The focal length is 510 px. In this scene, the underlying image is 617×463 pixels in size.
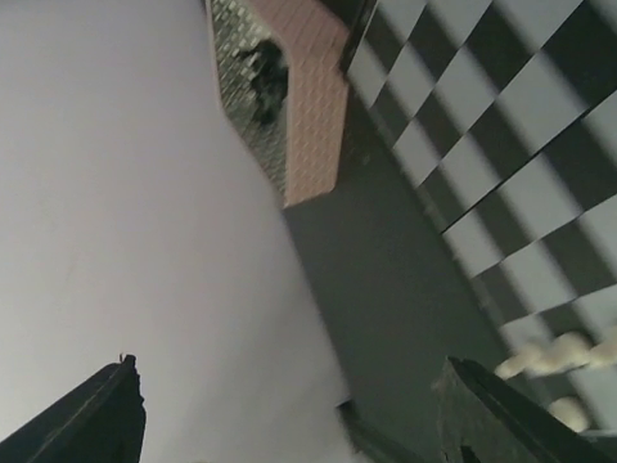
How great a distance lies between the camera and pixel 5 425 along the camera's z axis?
0.60 m

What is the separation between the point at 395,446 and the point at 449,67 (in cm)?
47.2

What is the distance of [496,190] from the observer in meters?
0.26

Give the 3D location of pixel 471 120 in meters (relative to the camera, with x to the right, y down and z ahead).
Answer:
(0.082, -0.057, 0.258)

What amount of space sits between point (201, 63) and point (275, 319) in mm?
382

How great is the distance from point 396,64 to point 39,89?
1.772ft

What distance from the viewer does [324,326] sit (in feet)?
2.21

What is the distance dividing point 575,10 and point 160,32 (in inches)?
24.58

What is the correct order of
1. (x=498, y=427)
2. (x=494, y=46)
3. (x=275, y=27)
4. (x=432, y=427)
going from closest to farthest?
(x=498, y=427)
(x=494, y=46)
(x=275, y=27)
(x=432, y=427)

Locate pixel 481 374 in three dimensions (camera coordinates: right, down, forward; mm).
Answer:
(28, 23, 84)

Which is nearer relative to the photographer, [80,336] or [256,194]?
[80,336]

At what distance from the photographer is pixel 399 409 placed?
1.769 ft

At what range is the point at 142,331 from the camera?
660 mm

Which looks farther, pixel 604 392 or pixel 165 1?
pixel 165 1

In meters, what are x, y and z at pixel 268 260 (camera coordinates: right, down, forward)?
(-0.059, 0.041, 0.721)

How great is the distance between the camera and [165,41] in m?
0.69

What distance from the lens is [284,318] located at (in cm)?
72.4

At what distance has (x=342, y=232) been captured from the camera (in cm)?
50.2

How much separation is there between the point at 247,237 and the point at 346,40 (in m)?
0.40

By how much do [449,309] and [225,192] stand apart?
41.4cm

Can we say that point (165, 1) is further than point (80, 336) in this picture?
Yes

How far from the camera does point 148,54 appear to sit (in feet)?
2.25

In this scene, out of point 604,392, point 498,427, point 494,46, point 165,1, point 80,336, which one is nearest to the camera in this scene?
point 498,427
